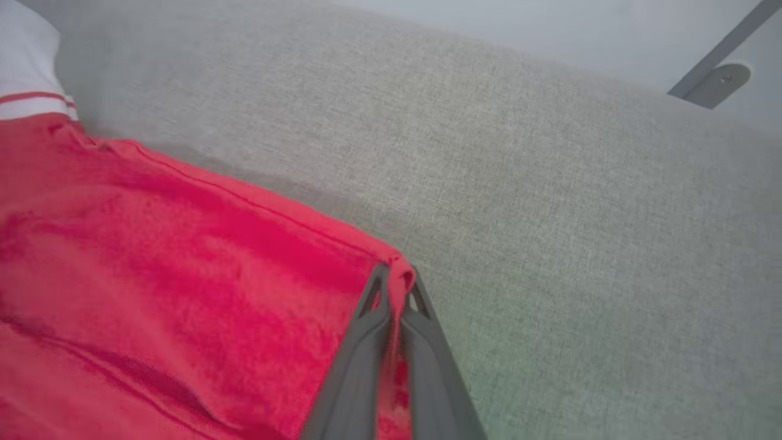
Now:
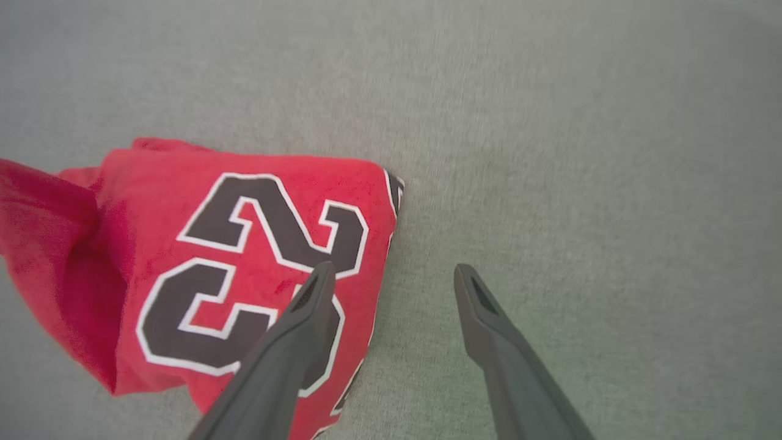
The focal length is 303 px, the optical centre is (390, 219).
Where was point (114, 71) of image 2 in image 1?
[98, 111]
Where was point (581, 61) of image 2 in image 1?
[676, 235]
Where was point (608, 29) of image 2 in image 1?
[712, 191]
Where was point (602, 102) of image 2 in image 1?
[693, 304]
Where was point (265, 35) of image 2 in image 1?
[289, 108]
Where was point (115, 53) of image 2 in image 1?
[104, 84]
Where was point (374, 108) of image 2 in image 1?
[408, 253]
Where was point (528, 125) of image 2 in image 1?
[599, 322]
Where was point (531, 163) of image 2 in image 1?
[595, 380]
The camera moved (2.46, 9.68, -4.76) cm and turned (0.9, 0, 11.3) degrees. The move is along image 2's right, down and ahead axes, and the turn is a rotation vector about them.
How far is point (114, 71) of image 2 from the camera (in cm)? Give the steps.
In image 1: (98, 111)
Lens distortion: too large to triangulate
Depth by eye ~ 24.9 cm
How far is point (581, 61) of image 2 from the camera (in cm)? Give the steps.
In image 1: (676, 235)
Lens distortion: too large to triangulate
Depth by eye ~ 22.0 cm
